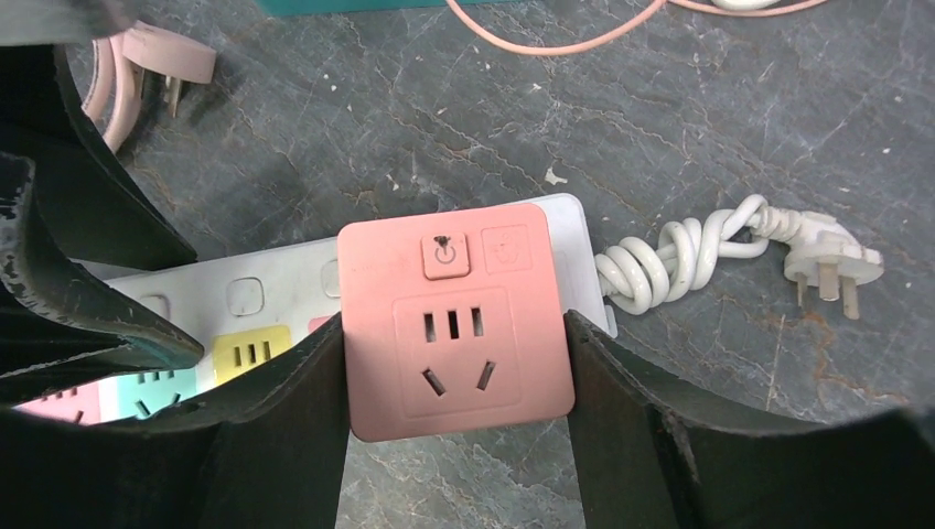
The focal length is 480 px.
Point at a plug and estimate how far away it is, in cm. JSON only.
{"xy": [833, 263], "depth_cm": 19.8}
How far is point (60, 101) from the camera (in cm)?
13.4
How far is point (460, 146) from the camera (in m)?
0.23
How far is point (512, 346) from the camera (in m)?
0.12
